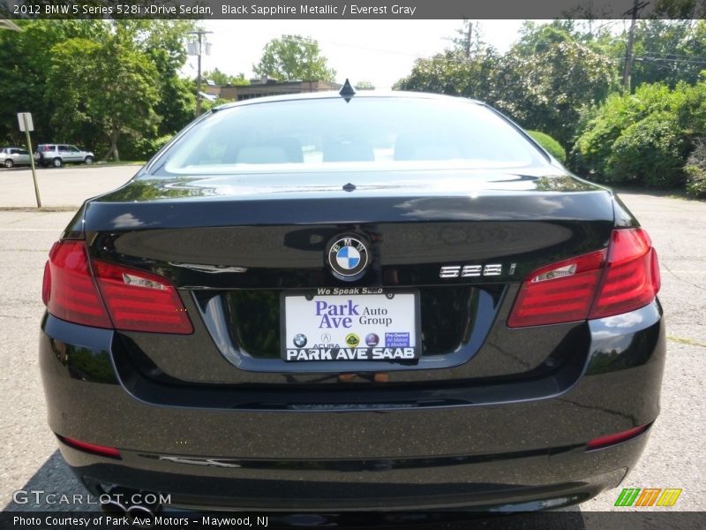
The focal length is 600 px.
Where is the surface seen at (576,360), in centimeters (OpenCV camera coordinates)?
(58, 25, 154)

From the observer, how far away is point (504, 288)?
1.51 m

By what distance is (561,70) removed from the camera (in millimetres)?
29562

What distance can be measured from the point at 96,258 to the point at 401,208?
0.80 metres

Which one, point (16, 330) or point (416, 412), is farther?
point (16, 330)

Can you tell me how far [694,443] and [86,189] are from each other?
20558mm

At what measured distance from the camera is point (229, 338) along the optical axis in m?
1.53

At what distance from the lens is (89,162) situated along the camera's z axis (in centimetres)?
4534

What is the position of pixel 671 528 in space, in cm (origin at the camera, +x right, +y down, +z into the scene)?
(111, 92, 208)

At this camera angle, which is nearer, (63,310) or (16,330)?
(63,310)

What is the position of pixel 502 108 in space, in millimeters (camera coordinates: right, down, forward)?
(7542, -7898, 30125)

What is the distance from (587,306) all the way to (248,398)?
2.96ft

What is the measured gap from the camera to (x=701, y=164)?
52.1 feet

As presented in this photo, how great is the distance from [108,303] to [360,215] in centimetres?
69

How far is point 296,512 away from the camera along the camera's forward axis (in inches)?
60.7

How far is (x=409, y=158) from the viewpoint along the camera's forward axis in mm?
2281

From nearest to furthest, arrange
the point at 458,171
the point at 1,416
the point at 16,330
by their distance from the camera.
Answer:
the point at 458,171, the point at 1,416, the point at 16,330

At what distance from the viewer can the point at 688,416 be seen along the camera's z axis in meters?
2.96

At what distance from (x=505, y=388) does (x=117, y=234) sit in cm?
106

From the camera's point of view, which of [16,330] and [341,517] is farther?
[16,330]

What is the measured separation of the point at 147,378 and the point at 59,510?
3.47ft

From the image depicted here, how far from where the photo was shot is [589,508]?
7.31 feet

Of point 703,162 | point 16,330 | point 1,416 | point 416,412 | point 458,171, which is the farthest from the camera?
point 703,162
